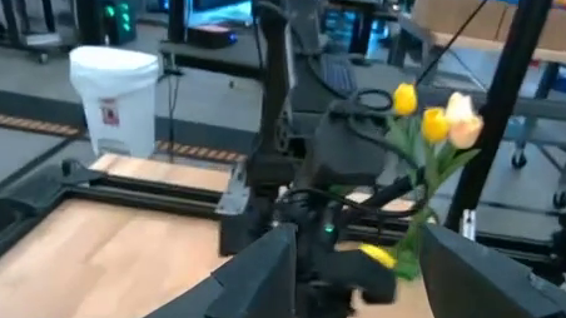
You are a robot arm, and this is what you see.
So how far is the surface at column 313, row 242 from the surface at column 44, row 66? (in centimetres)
Approximately 463.6 centimetres.
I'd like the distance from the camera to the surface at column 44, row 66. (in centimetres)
Approximately 423.2 centimetres.
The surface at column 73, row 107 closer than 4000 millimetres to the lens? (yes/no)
Yes.
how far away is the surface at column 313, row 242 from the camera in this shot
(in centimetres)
Approximately 35.4 centimetres.
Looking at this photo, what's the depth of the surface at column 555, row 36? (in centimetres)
Approximately 221.2 centimetres.
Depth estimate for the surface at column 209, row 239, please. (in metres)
Approximately 0.730 metres.
